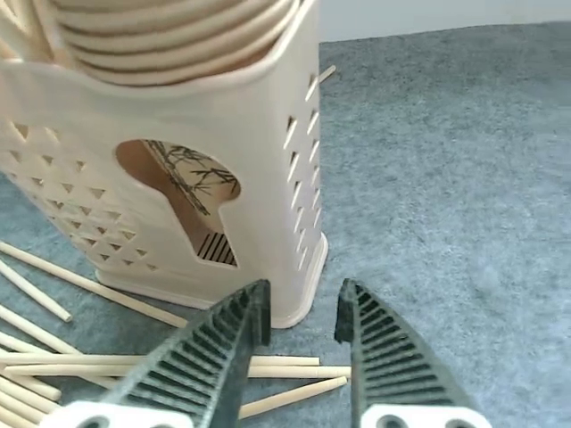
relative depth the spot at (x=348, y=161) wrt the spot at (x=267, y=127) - 7.3 inches
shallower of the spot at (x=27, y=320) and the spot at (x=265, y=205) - the spot at (x=265, y=205)
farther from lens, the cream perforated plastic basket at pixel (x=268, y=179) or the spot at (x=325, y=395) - the spot at (x=325, y=395)
